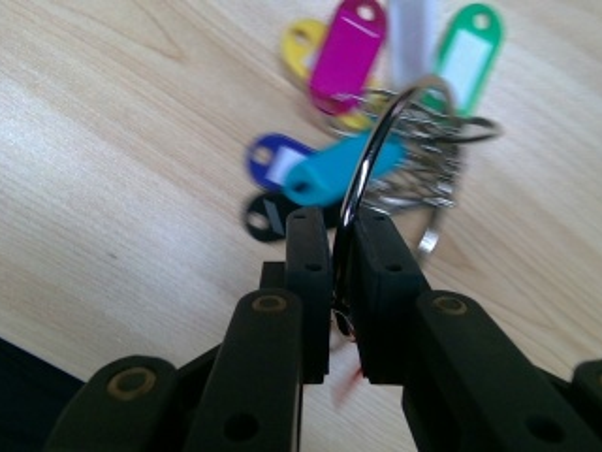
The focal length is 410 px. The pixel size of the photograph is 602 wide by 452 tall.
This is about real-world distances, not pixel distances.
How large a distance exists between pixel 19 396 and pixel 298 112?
166 millimetres

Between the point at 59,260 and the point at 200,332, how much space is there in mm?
63

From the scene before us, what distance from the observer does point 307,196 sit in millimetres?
158

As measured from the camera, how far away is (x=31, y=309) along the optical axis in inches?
6.47

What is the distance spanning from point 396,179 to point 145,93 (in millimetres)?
102

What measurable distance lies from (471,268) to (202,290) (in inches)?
4.53

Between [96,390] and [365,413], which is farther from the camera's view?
[365,413]

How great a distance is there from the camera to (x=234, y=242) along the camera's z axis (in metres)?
0.167

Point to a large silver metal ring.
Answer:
(375, 142)

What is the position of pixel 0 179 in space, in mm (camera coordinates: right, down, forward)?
(-115, -18, 156)

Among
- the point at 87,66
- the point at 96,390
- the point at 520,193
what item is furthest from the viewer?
the point at 520,193

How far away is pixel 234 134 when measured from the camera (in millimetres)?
160

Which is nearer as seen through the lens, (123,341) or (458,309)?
(458,309)

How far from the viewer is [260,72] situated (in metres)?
0.157

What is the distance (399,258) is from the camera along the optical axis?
0.083 meters

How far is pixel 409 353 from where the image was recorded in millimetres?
77

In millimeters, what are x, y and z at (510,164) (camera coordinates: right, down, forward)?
(88, -26, 171)

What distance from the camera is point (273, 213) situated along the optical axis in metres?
0.162
